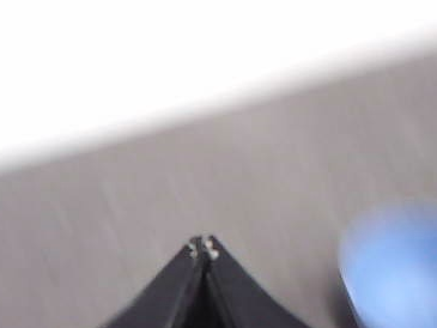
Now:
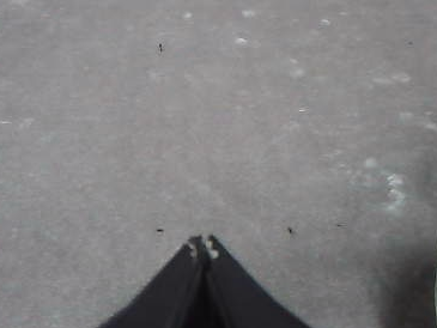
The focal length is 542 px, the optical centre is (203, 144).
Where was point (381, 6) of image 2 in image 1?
[213, 165]
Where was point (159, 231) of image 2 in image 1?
out of view
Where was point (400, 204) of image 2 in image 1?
out of view
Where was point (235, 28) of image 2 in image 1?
[102, 220]
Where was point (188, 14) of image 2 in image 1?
[61, 214]
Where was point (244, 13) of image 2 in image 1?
[108, 200]
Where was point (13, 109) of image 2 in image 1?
out of view
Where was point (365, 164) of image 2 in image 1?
out of view
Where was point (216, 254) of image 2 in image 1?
on the gripper
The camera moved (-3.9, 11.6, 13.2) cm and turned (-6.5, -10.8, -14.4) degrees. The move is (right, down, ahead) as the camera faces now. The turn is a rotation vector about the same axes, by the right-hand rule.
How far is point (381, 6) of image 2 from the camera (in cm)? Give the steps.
Match in image 1: (213, 165)
Lens distortion: small
Corrected for the turn = (213, 165) rotated by (6.5, 10.8, 14.4) degrees = (318, 119)
Disparity in y = 119 - 6 = 113 px
Pixels from centre = 119 - 144 = -25 px
Depth = (focal length * move down - pixels from centre * move ahead) / disparity = (542 * 11.6 - (-25) * 13.2) / 113 = (6287.2 - (-330)) / 113 = 6617.2 / 113 = 58.6 cm
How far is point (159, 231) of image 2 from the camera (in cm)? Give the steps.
Match in image 1: out of view, so can't triangulate
Estimated depth: about 30.6 cm
